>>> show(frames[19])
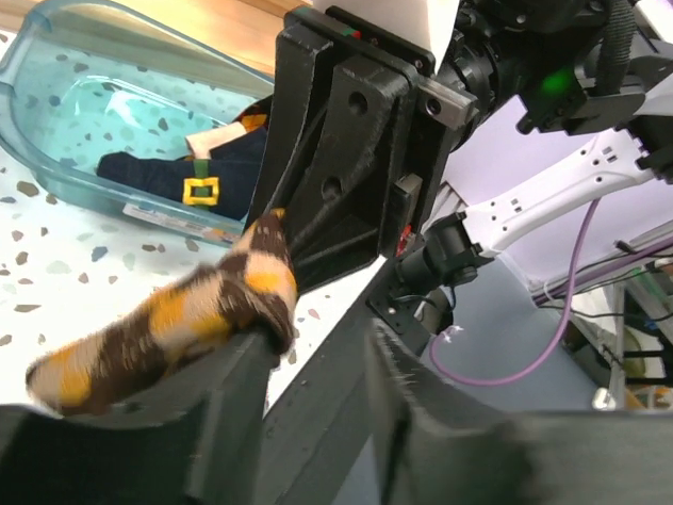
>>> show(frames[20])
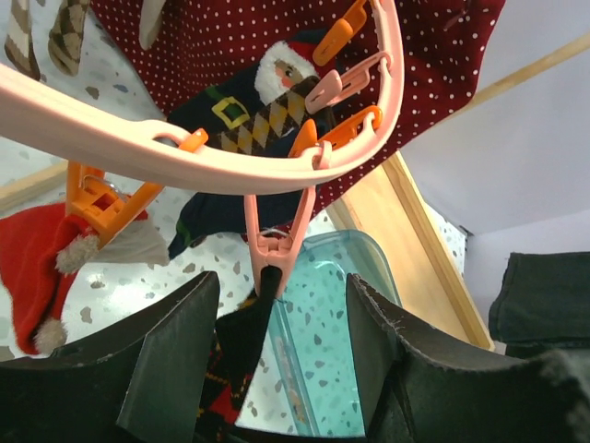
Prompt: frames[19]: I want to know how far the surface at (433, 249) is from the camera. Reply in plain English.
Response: Measured from the camera, the surface at (433, 249) is 21.9 in away.

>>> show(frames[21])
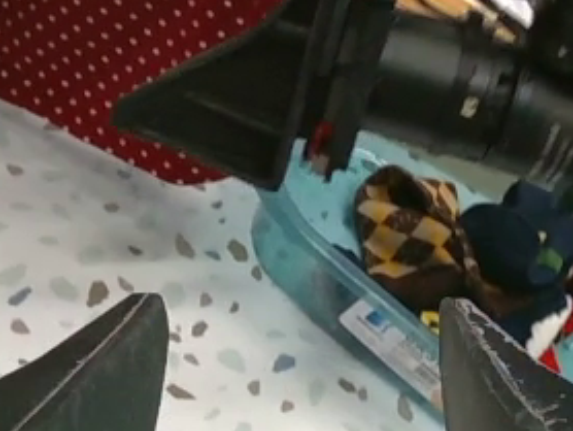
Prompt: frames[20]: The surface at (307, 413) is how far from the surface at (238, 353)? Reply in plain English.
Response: The actual distance between the surface at (238, 353) and the surface at (307, 413) is close to 13.5 in.

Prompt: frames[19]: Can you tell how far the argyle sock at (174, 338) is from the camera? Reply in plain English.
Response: The argyle sock at (174, 338) sits 5.3 in from the camera.

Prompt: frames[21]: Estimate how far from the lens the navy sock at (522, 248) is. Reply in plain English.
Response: Relative to the camera, the navy sock at (522, 248) sits at a depth of 23.9 in.

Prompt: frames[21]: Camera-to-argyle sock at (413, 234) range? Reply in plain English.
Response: Measured from the camera, the argyle sock at (413, 234) is 24.3 in away.

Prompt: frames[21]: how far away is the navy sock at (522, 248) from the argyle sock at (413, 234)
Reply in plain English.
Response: The vector from the argyle sock at (413, 234) to the navy sock at (522, 248) has a length of 3.3 in.

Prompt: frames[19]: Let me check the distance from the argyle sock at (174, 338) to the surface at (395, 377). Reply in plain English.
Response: The vector from the argyle sock at (174, 338) to the surface at (395, 377) has a length of 3.1 in.

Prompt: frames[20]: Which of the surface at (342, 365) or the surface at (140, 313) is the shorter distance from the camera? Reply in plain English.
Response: Between the surface at (342, 365) and the surface at (140, 313), the lens is nearest to the surface at (140, 313).

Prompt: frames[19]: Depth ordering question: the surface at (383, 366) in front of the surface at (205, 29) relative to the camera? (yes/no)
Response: yes

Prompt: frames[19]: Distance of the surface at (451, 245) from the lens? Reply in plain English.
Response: The distance between the camera and the surface at (451, 245) comes out to 21.0 in.

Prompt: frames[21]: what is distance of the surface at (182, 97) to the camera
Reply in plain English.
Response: Along the camera's viewing axis, the surface at (182, 97) is 13.0 in out.

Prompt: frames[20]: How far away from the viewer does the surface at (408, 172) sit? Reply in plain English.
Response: The photo places the surface at (408, 172) at a depth of 31.9 in.

